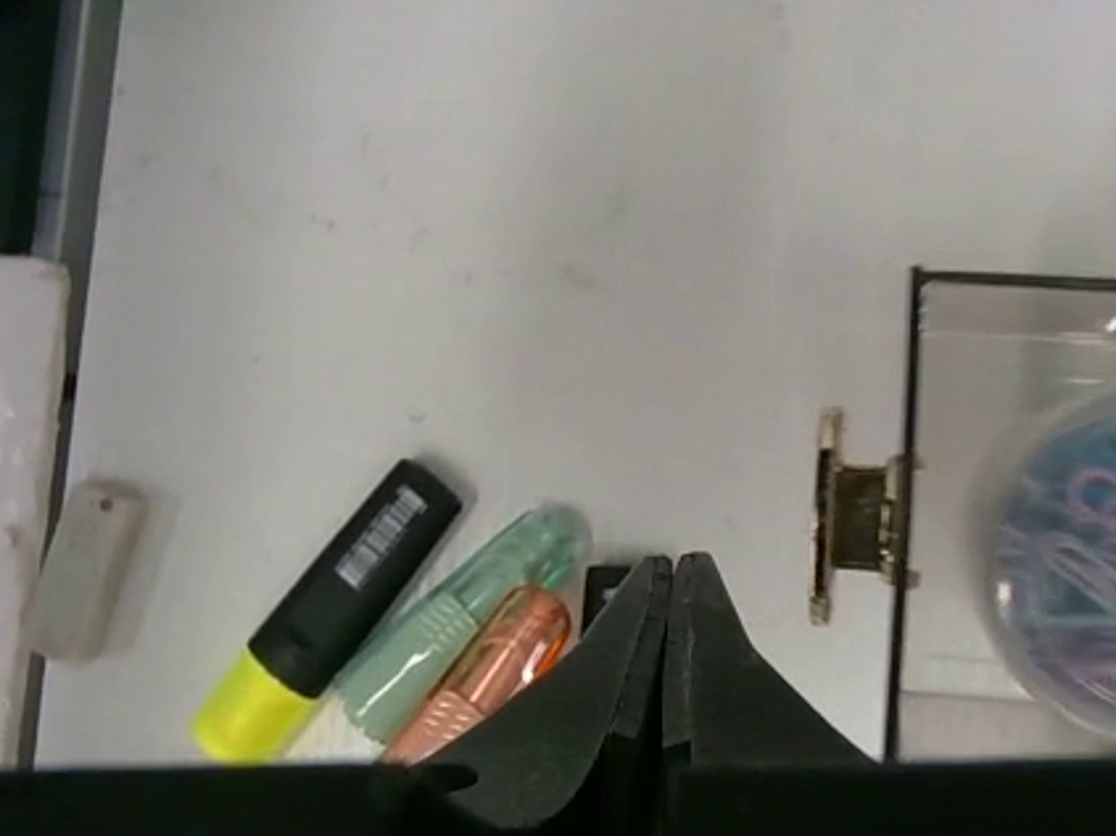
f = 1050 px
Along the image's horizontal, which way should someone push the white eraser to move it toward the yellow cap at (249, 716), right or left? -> right
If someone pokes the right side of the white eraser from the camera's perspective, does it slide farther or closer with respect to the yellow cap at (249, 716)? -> farther
